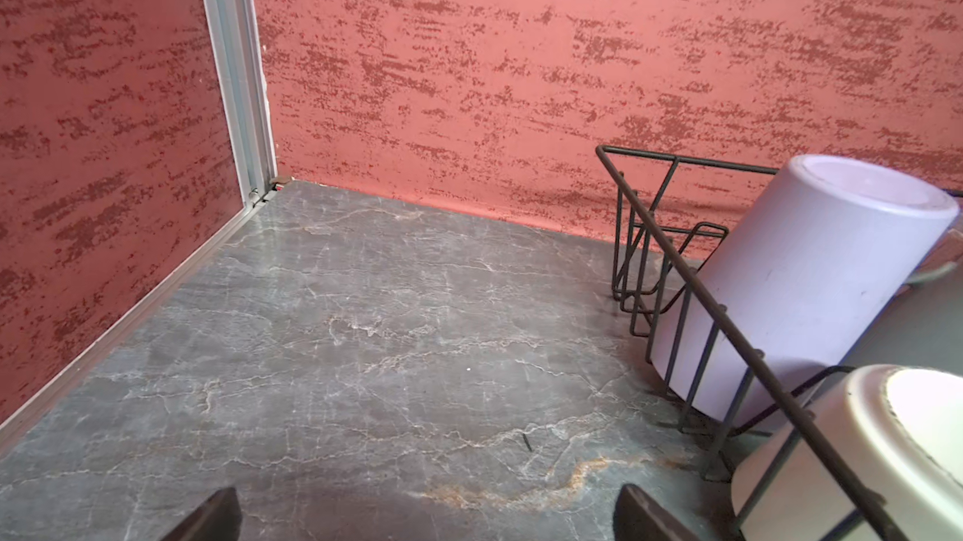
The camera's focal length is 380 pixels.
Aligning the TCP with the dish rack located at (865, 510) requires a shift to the right.
